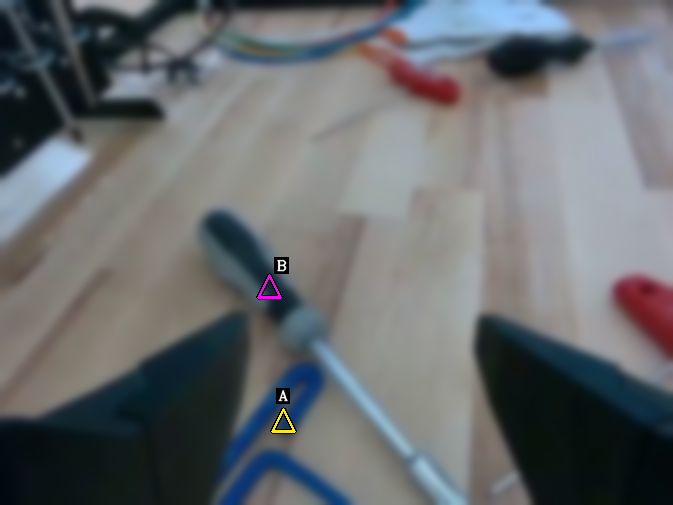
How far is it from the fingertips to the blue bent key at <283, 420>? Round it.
About 10 cm.
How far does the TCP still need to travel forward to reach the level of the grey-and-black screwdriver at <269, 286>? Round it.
About 11 cm.
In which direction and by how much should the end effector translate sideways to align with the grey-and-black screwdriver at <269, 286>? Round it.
4 cm left.
